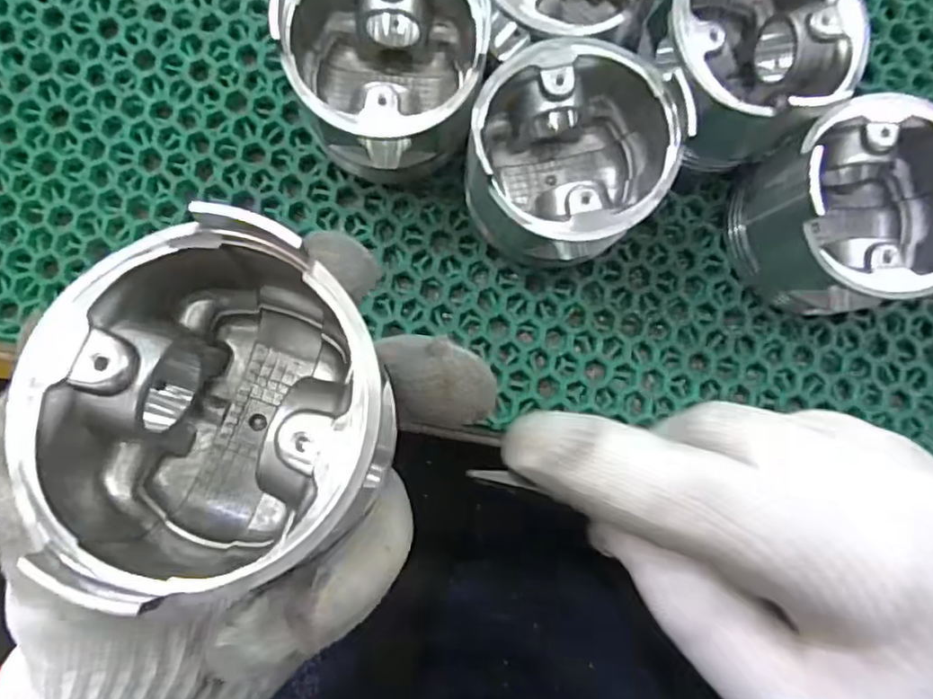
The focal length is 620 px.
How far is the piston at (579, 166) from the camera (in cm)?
23.3
